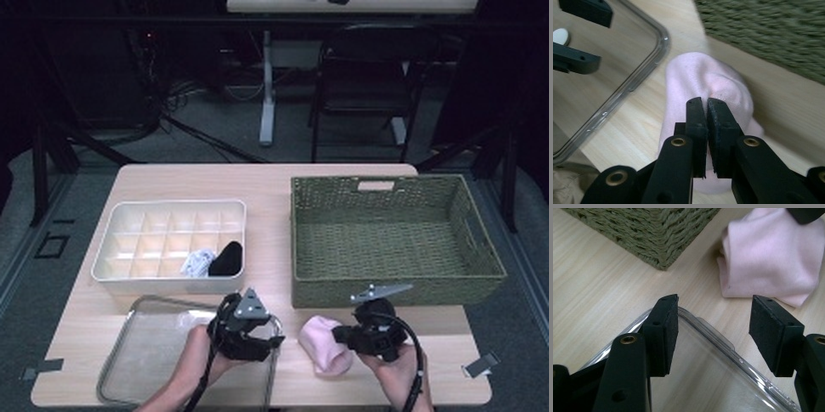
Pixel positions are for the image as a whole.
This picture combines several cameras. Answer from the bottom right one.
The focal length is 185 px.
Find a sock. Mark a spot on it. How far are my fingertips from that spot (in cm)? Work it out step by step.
Where the fingertips would meet: pixel (719, 320), depth ≈ 11.2 cm
Sock: pixel (773, 259), depth ≈ 14.3 cm
Forward = object depth − fingertip depth = 14.3 − 11.2 = 3.1 cm
Right of the fingertips ≈ 4.5 cm
Down from the fingertips ≈ -4.6 cm
Total distance = √(forward² + right² + down²) = √(3.1² + 4.5² + (-4.6)²) = 7.1 cm
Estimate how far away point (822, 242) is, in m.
0.146
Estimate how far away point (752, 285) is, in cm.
16.3
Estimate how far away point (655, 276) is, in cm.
18.2
